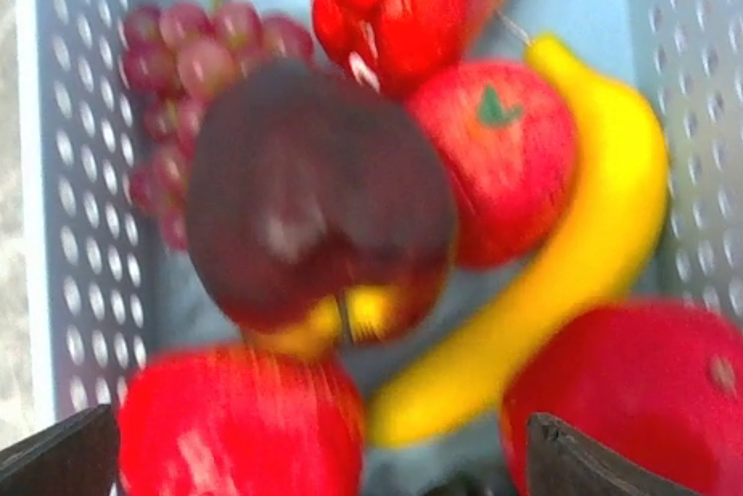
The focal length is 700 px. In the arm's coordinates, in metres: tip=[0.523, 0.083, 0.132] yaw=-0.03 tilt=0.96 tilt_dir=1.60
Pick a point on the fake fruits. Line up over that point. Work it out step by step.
Fake fruits: at (240, 459)
Where the gripper would land: (340, 420)
Offset right in the picture ≈ -0.027 m
Offset up in the picture ≈ -0.011 m
Picture right, in the arm's axes = (cos(yaw), sin(yaw)) = (cos(-0.03), sin(-0.03)) = (1.000, -0.030)
Picture up, in the arm's axes = (-sin(yaw), cos(yaw)) = (0.030, 1.000)
Move = offset right × picture right + offset up × picture up = -0.027 × (1.000, -0.030) + (-0.011) × (0.030, 1.000) = (-0.027, -0.010) m
New position = tip + move = (0.523, 0.083) + (-0.027, -0.010) = (0.496, 0.073) m
Length of the move = √((-0.027)² + (-0.010)²) = 0.029 m
Lined up before the move (within 0.02 m)? 0.029 ≥ 0.02, so no
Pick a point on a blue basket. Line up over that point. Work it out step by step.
Blue basket: at (58, 197)
Where the gripper would land: (340, 420)
Offset right in the picture ≈ -0.080 m
Offset up in the picture ≈ 0.064 m
Picture right, in the arm's axes = (cos(yaw), sin(yaw)) = (cos(-0.03), sin(-0.03)) = (1.000, -0.030)
Picture up, in the arm's axes = (-sin(yaw), cos(yaw)) = (0.030, 1.000)
Move = offset right × picture right + offset up × picture up = -0.080 × (1.000, -0.030) + 0.064 × (0.030, 1.000) = (-0.078, 0.066) m
New position = tip + move = (0.523, 0.083) + (-0.078, 0.066) = (0.445, 0.149) m
Length of the move = √((-0.078)² + 0.066²) = 0.102 m
Lined up before the move (within 0.02 m)? 0.102 ≥ 0.02, so no
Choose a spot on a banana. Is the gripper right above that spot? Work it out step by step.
Banana: at (566, 263)
Where the gripper would land: (340, 420)
Offset right in the picture ≈ 0.072 m
Offset up in the picture ≈ 0.051 m
Picture right, in the arm's axes = (cos(yaw), sin(yaw)) = (cos(-0.03), sin(-0.03)) = (1.000, -0.030)
Picture up, in the arm's axes = (-sin(yaw), cos(yaw)) = (0.030, 1.000)
Move = offset right × picture right + offset up × picture up = 0.072 × (1.000, -0.030) + 0.051 × (0.030, 1.000) = (0.074, 0.049) m
New position = tip + move = (0.523, 0.083) + (0.074, 0.049) = (0.597, 0.132) m
Length of the move = √(0.074² + 0.049²) = 0.089 m
Lined up (within 0.02 m)? 0.089 ≥ 0.02, so no
